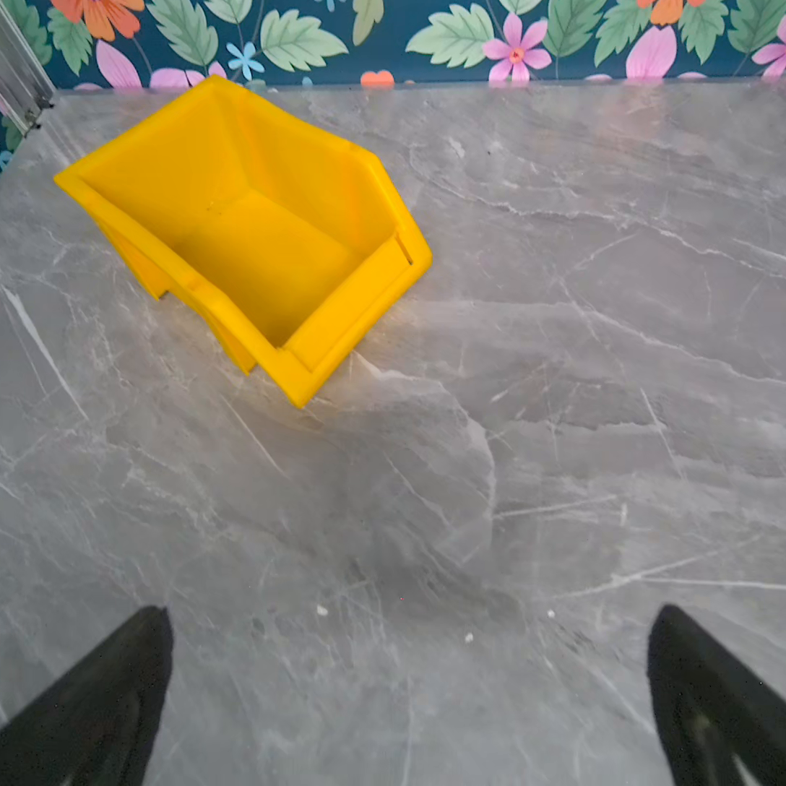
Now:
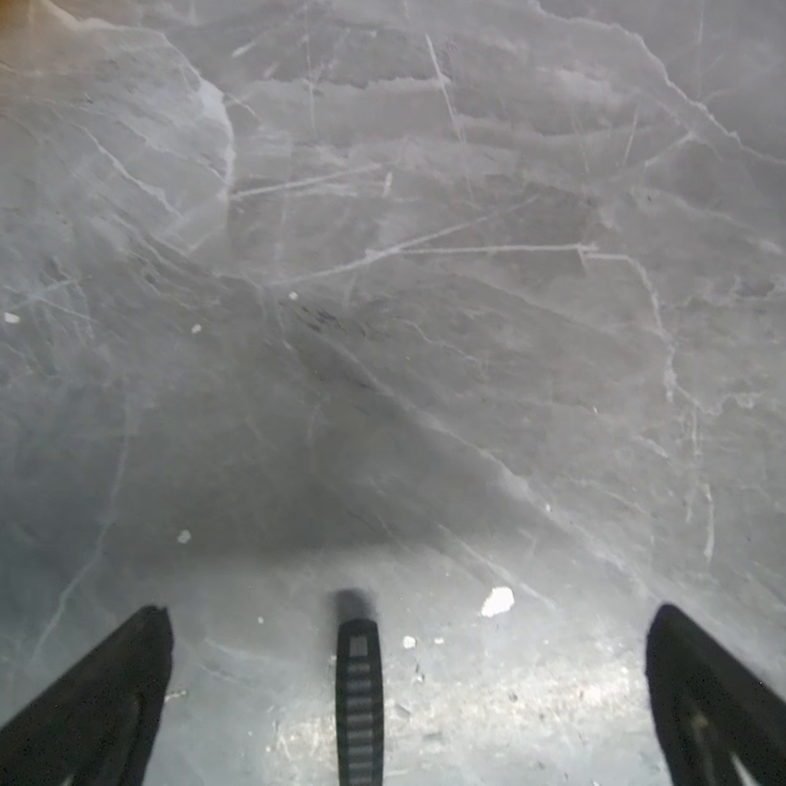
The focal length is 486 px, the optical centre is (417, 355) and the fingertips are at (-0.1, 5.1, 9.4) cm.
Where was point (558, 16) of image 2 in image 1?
[749, 376]
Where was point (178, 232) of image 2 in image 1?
[453, 545]
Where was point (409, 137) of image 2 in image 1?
[638, 473]
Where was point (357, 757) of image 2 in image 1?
out of view
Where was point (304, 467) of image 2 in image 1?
out of view
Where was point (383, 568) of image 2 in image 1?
out of view
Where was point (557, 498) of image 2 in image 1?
out of view
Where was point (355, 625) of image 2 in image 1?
out of view
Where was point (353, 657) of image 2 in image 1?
out of view
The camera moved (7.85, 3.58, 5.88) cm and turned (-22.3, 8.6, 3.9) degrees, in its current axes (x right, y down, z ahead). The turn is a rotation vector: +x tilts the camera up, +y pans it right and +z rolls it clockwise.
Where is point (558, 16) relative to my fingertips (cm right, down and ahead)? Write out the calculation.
Match in image 1: (749, 376)
Lens distortion: small, but non-square pixels can throw off triangulation
Depth ≈ 22.8 cm
Right of the camera ≈ 6.6 cm
Down from the camera ≈ -14.9 cm
From the fingertips = (right, down, depth) − fingertips = (6.6, -14.9, 22.8) − (-0.1, 5.1, 9.4) = (6.7, -20.0, 13.4) cm
Would closing now pinch that exact spot? no
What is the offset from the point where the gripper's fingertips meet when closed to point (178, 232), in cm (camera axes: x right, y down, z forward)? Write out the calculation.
Match in image 1: (453, 545)
Lens distortion: small
With the camera's turn undone = (453, 545) rotated by (22.3, -8.6, -3.9) degrees = (385, 346)
Parallax in x = 385 − 178 = 207 px
Pixels from centre = 385 − 417 = -32 px
Depth = (focal length × move right − pixels from centre × move ahead) / parallax = (486 × 7.85 − (-32) × 5.88) / 207 = (3815.1 − (-188.16)) / 207 = 4003.26 / 207 = 19.3 cm
Right of the camera ≈ -9.5 cm
Down from the camera ≈ -4.6 cm
From the fingertips = (right, down, depth) − fingertips = (-9.5, -4.6, 19.3) − (-0.1, 5.1, 9.4) = (-9.4, -9.7, 9.9) cm
Would closing now pinch that exact spot? no
